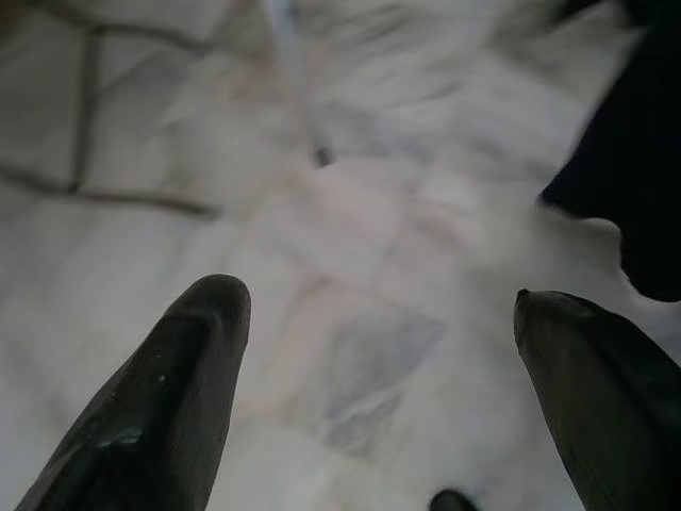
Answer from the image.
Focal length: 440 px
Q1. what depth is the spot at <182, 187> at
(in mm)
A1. 872

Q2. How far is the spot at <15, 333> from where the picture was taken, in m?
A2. 0.812

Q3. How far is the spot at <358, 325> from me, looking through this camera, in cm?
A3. 72.2

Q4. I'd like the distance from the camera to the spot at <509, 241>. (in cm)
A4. 78.8

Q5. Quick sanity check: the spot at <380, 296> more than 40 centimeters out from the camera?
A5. Yes.

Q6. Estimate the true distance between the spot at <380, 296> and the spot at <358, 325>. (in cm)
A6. 6.5

